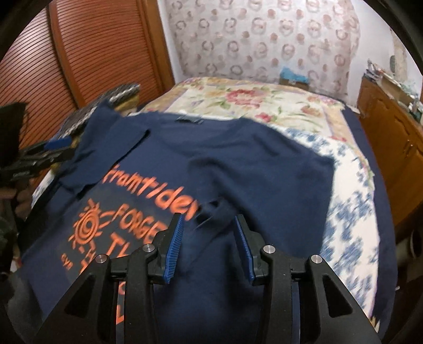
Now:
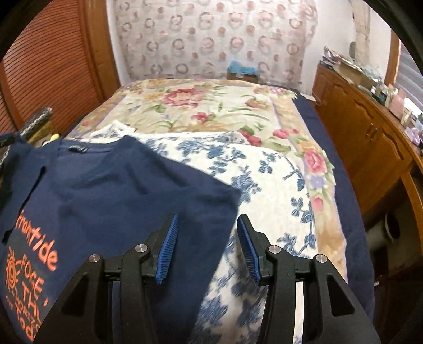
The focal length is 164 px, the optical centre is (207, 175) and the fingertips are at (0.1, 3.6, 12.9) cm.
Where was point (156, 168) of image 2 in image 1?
[279, 140]
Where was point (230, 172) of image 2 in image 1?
[323, 151]
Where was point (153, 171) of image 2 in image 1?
[278, 142]
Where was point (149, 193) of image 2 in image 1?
[279, 155]
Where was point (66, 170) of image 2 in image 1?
[179, 135]
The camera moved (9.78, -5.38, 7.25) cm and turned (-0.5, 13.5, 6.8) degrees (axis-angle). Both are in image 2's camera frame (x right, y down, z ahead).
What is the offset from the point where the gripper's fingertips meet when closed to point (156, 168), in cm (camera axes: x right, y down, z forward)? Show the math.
Match in image 1: (279, 140)
Lens distortion: too large to triangulate
Depth ≈ 16.4 cm
Right of the camera ≈ -5.3 cm
Down from the camera ≈ -0.7 cm
From the fingertips = (right, down, depth) − fingertips = (-5.3, -0.7, 16.4) − (0.1, 3.6, 12.9) = (-5.4, -4.3, 3.5) cm
Would closing now pinch that exact spot? no
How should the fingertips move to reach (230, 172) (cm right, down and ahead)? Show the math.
Match in image 1: (323, 151)
Lens distortion: too large to triangulate
Depth ≈ 17.2 cm
Right of the camera = (x − centre x) × depth / focal length = (230 − 207) × 17.2 / 164 = 2.4 cm
Down from the camera = (y − centre y) × depth / focal length = (172 − 175) × 17.2 / 164 = -0.3 cm
From the fingertips = (right, down, depth) − fingertips = (2.4, -0.3, 17.2) − (0.1, 3.6, 12.9) = (2.3, -3.9, 4.3) cm
Would closing now pinch that exact spot? no
